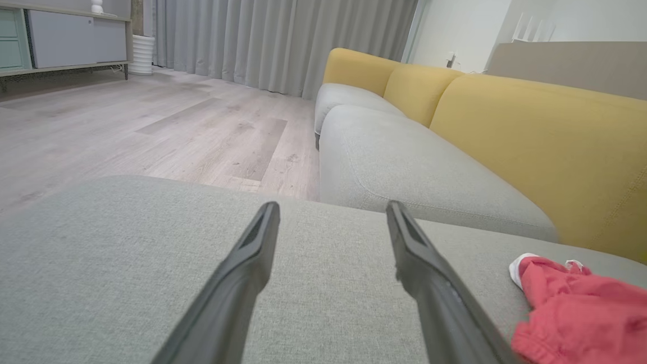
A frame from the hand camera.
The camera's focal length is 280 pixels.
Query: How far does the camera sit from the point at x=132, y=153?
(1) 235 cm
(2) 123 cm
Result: 2
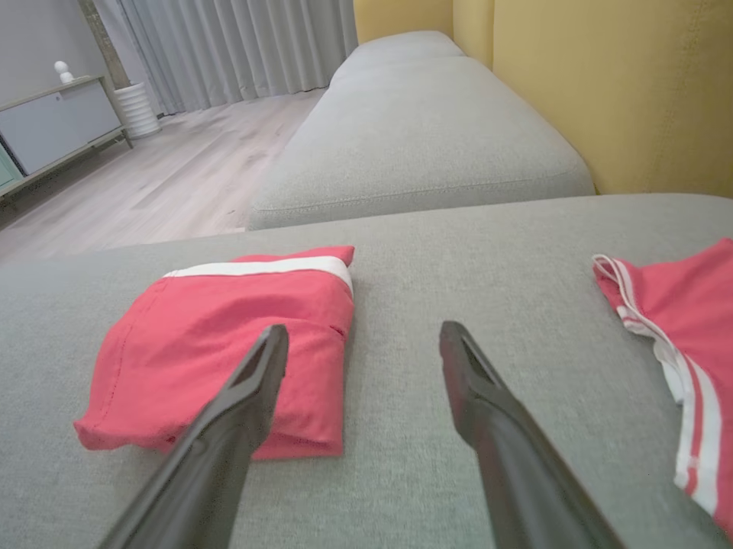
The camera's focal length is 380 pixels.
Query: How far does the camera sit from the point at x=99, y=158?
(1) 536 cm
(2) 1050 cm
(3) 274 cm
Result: 3
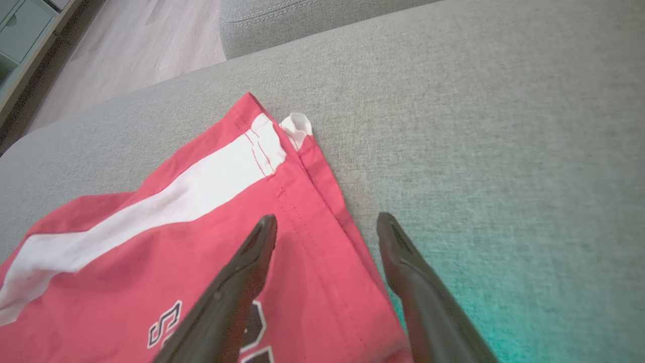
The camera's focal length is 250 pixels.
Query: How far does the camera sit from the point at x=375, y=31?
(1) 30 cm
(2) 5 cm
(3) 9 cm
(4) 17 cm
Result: 4
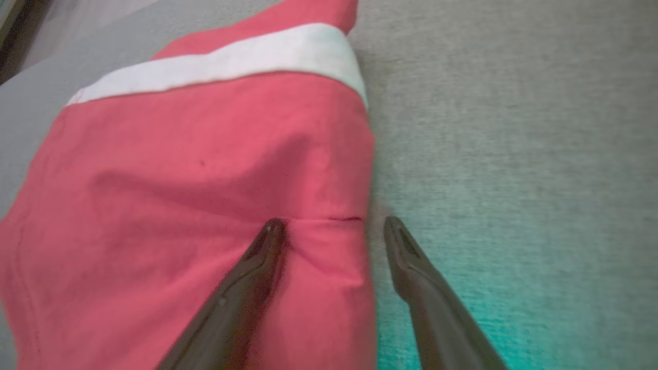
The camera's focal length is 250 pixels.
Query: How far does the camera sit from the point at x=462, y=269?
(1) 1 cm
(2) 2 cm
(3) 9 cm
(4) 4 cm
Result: 3
